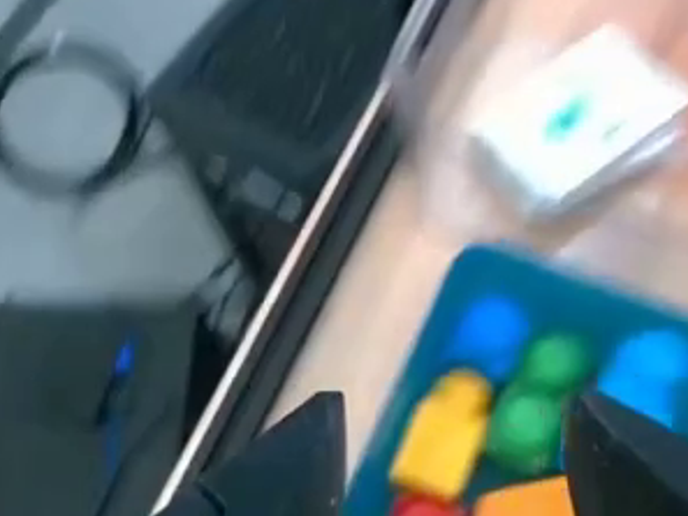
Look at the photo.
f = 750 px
Query: Tell me the distance from the viewpoint to the yellow brick at [438, 450]. [inches] Tell me briefly.
Result: It's 13.3 inches away.
Query: Hey, how wide's the yellow brick at [438, 450], in inches? Tell me briefly.
Result: About 1.3 inches, judging by the image.
